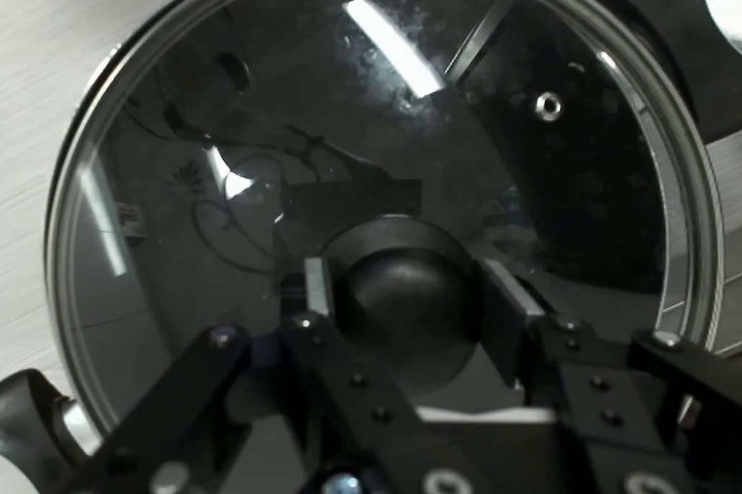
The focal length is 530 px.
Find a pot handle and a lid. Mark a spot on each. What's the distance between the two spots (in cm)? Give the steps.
Pot handle: pixel (11, 426), depth ≈ 22.6 cm
Lid: pixel (321, 102), depth ≈ 19.8 cm
Offset across the image ≈ 18.4 cm
Depth offset = 22.6 − 19.8 = 2.8 cm
Straight-line distance = √(offset across the image² + depth offset²) = √(18.4² + 2.8²) = 18.6 cm
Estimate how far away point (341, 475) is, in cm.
8.6
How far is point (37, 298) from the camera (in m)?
0.323
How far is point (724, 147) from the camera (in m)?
0.310
